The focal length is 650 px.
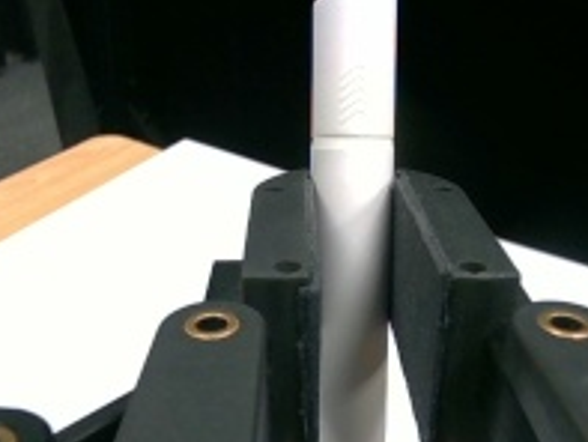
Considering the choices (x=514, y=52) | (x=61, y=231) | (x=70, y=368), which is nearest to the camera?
(x=70, y=368)

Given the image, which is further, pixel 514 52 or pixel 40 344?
pixel 514 52

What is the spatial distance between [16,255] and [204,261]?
0.405 ft

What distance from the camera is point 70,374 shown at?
34.6 cm

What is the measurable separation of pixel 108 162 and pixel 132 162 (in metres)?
0.021

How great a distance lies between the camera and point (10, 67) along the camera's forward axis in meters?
2.572

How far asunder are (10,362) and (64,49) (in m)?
1.261

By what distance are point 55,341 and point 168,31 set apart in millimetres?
943

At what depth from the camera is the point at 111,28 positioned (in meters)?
1.344

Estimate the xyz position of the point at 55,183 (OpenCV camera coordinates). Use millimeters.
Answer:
(-199, -31, 548)

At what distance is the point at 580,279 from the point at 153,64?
100.8 centimetres

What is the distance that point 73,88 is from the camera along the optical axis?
1.503 m

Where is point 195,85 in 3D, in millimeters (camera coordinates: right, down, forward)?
(-176, -243, 1187)

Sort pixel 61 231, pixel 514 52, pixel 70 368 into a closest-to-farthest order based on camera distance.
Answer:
pixel 70 368 → pixel 61 231 → pixel 514 52

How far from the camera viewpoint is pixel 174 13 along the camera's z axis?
1.172 m

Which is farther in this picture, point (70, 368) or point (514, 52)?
point (514, 52)

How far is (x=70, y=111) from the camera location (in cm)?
152.4

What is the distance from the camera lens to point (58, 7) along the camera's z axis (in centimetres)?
145.7

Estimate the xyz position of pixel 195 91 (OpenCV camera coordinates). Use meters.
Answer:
(-0.177, -0.233, 1.190)

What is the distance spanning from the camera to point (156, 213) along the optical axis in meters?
0.492

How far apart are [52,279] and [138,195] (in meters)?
0.118

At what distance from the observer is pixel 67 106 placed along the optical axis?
4.991 feet
